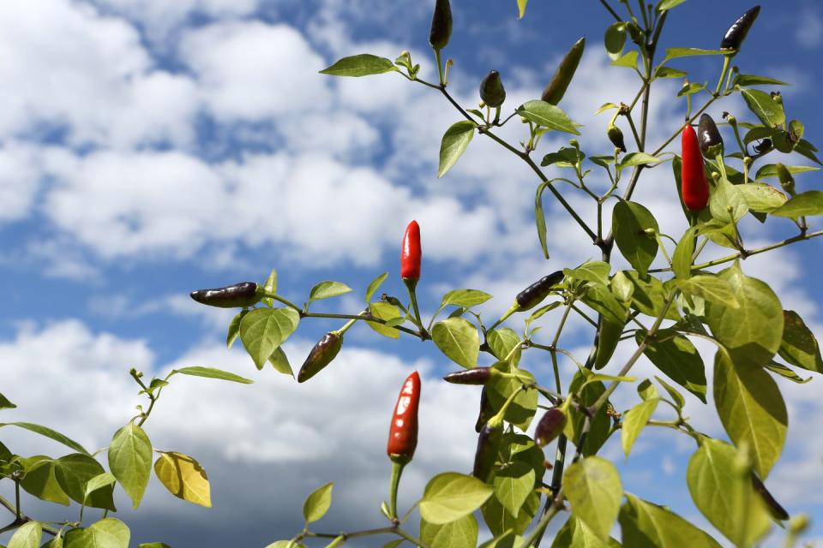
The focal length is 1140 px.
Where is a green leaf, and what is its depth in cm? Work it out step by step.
Position in the image: (750, 411)
Opposite edges: (721, 349), (774, 462)
Size in the image = √((774 − 721)² + (462 − 349)²) = 125 px
Physical size ≈ 4.4 cm
Depth = focal length × physical size ÷ size in the image = 1140 × 4.4 ÷ 125 = 40.1 cm
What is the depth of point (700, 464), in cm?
39.7
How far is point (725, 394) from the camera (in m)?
0.405
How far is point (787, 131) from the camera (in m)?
0.569
